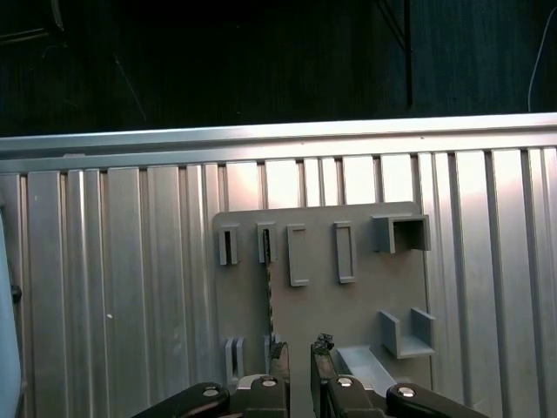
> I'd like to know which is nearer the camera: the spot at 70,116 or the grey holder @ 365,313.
The grey holder @ 365,313.
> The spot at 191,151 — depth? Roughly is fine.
0.35 m.
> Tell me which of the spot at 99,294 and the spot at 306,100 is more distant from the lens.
The spot at 306,100.
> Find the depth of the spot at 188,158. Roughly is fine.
0.35 m.
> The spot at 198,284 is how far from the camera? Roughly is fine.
0.34 m.
